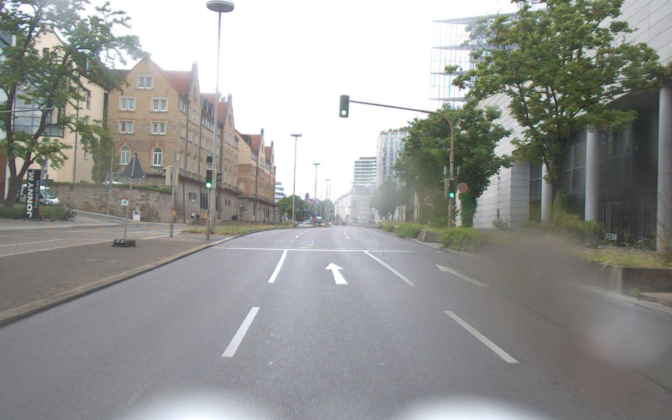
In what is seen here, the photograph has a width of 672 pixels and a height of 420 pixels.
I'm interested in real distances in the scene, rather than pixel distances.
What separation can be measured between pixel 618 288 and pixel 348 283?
5.11 metres

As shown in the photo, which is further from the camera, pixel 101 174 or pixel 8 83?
pixel 101 174

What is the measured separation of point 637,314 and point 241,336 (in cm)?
588

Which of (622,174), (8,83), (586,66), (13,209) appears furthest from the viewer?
(13,209)

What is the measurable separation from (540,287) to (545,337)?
4.92 m

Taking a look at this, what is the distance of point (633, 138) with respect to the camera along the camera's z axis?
27.9m

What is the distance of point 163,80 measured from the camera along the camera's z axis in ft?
253

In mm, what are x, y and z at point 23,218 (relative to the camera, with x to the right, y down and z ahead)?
(-23321, 625, 43560)

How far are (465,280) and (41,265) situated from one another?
934cm

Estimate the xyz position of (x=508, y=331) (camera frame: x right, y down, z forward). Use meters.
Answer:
(2.22, 1.50, 7.50)

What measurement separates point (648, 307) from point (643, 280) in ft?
4.57

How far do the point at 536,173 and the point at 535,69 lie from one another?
26.0m

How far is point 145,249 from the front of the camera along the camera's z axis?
18.4 m

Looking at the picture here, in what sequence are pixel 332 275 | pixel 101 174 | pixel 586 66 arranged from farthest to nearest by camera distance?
pixel 101 174, pixel 586 66, pixel 332 275

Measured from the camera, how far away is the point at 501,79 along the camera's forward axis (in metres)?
20.4

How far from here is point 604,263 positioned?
36.7ft

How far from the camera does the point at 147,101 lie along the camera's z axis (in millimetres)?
77193

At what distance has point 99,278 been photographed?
11.5 metres

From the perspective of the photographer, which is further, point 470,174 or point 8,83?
point 8,83

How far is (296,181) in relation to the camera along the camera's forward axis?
257ft

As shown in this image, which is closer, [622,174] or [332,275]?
[332,275]

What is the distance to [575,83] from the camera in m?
18.8

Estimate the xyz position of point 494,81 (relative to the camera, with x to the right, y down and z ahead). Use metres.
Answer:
(6.32, -4.88, 23.17)
